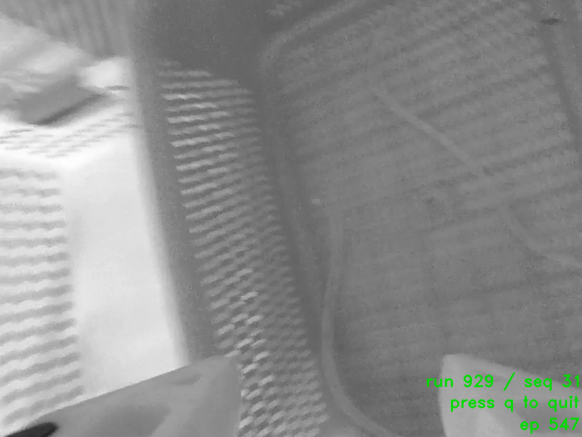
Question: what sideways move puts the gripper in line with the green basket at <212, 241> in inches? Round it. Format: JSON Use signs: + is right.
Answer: {"right_in": -3}

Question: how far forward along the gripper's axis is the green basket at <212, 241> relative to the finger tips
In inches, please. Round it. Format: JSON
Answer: {"answer_in": 5}

